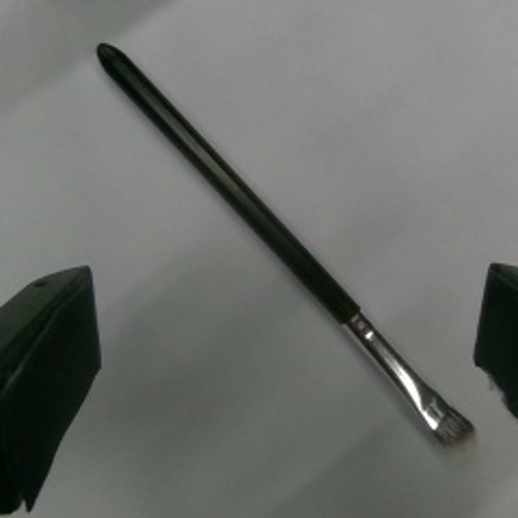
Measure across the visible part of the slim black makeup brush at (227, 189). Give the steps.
True size ≈ 15.6 cm
Edges: (97, 49), (460, 439)
Size in the image = √((460 - 97)² + (439 - 49)²) = 533 px
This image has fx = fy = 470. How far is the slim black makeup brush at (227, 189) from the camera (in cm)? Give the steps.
Depth = focal length · true size / size in the image = 470 · 15.6 / 533 = 13.8 cm
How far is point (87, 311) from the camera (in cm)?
9.2
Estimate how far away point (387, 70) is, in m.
0.14
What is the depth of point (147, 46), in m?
0.13
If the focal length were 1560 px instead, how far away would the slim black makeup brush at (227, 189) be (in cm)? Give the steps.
Depth = focal length · true size / size in the image = 1560 · 15.6 / 533 = 45.7 cm
